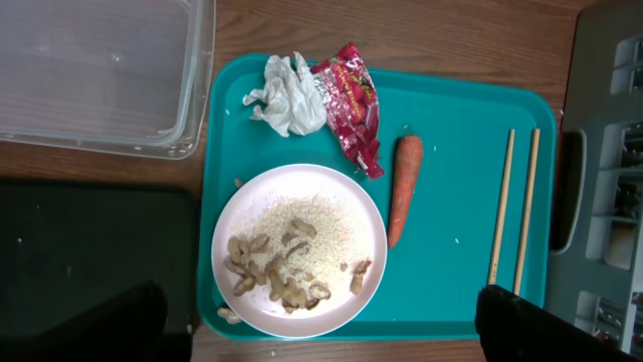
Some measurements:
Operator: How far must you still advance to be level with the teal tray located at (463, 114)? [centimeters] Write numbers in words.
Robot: Thirty-two centimetres.
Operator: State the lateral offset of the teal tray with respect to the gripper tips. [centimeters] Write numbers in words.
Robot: Seventeen centimetres right.
